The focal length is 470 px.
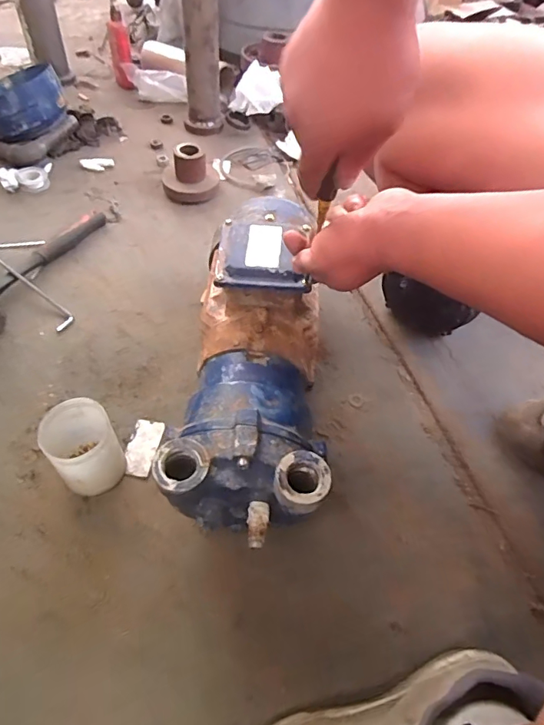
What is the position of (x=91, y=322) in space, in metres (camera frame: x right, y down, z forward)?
(-0.286, -0.063, 0.743)

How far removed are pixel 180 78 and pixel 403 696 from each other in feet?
4.42

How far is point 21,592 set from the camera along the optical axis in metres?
0.51

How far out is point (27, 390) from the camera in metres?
0.66

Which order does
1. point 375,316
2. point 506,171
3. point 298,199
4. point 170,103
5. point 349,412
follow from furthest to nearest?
point 170,103, point 298,199, point 375,316, point 349,412, point 506,171

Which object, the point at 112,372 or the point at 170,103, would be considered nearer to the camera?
the point at 112,372

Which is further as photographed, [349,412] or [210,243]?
[210,243]

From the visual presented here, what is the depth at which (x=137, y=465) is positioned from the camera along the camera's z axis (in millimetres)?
604

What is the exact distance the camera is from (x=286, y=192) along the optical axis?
1.01m

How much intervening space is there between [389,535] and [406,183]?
40.7cm

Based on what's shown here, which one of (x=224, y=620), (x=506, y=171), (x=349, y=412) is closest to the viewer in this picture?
(x=506, y=171)

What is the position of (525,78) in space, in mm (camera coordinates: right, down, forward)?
(217, -244, 403)

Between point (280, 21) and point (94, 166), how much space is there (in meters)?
0.82

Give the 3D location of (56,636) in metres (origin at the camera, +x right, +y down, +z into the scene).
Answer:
(-0.222, 0.282, 0.484)

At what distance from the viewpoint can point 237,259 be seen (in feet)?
1.71

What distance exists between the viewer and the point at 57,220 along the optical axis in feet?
2.86

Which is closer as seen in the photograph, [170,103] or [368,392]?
[368,392]

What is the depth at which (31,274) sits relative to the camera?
2.555 ft

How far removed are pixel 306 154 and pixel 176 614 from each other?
0.48m

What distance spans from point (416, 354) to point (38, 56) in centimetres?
131.5

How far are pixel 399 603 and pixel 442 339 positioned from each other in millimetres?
411

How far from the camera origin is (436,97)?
1.354ft

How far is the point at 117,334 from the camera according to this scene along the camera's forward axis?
0.74m
